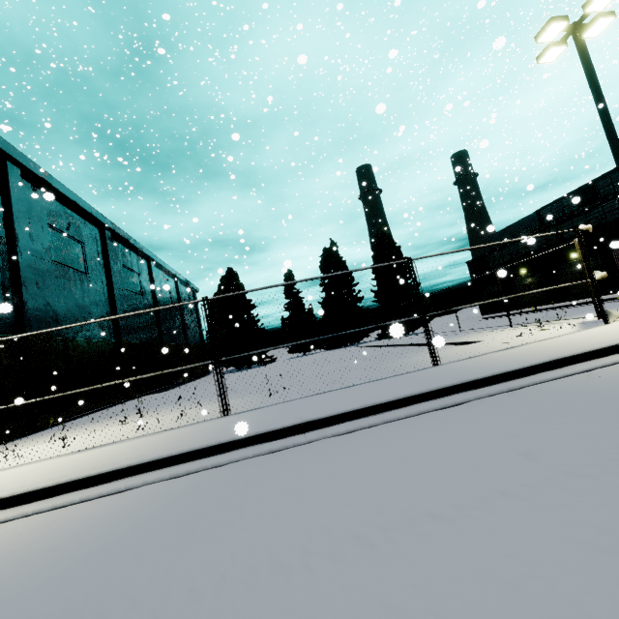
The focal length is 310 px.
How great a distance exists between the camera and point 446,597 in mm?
1771

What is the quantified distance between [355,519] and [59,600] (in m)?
2.45

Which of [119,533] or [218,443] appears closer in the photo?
[119,533]

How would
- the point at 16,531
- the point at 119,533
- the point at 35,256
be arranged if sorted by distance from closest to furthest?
the point at 119,533 < the point at 16,531 < the point at 35,256

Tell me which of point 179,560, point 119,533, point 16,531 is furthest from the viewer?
point 16,531

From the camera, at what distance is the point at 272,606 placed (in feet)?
6.46

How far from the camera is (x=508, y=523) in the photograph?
224 centimetres

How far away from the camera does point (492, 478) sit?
9.38ft

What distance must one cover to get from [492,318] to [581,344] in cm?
2692

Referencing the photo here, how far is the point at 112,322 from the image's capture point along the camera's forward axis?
2639 centimetres

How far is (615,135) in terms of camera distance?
993cm

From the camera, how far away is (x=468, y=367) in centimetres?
711

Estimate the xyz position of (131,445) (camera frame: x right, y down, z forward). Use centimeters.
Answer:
(-380, 290, 660)

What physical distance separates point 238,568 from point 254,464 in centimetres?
221

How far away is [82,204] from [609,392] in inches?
1192

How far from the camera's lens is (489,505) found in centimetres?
248

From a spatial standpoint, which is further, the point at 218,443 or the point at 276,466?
the point at 218,443

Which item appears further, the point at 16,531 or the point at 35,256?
the point at 35,256

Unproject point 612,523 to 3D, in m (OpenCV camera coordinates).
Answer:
(1.99, 1.41, 2.04)

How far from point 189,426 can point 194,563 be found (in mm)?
5232

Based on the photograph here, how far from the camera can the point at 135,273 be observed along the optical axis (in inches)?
1324

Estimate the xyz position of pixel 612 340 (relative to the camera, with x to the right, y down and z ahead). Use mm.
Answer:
(6226, 645, 6355)

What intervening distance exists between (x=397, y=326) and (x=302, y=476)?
2764 mm
